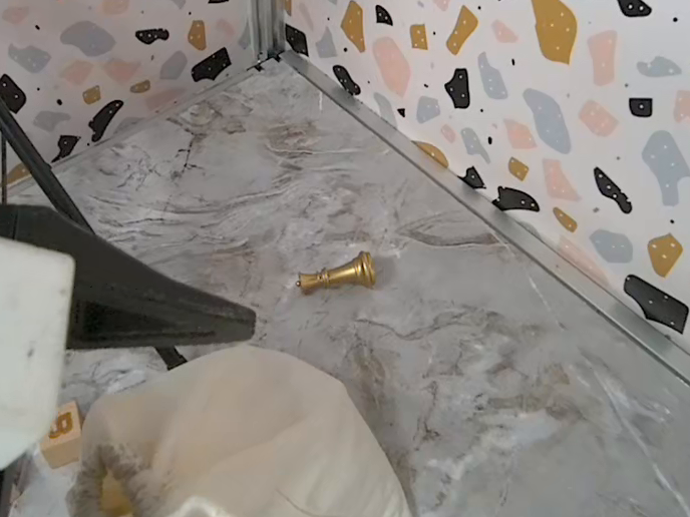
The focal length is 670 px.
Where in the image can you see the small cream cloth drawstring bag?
[252, 441]

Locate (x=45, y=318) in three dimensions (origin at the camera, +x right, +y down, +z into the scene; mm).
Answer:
(-50, 9, 109)

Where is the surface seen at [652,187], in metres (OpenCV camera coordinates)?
(0.242, -0.055, 0.556)

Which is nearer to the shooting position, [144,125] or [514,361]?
[514,361]

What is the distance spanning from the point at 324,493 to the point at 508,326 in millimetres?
212

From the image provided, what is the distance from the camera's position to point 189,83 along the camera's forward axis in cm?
81.9

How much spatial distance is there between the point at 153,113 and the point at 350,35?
261 mm

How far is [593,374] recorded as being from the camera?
0.568 metres

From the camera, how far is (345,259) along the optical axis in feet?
2.064

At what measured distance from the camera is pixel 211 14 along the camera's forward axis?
78.1 cm

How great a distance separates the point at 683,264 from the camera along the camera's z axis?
1.868 ft

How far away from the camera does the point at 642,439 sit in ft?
1.759

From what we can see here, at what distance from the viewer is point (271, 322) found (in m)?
0.582

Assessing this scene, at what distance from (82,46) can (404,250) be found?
40.1 cm

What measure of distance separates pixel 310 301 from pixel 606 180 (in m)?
0.269

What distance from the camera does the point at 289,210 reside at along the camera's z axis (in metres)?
0.661

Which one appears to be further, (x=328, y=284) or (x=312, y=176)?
(x=312, y=176)
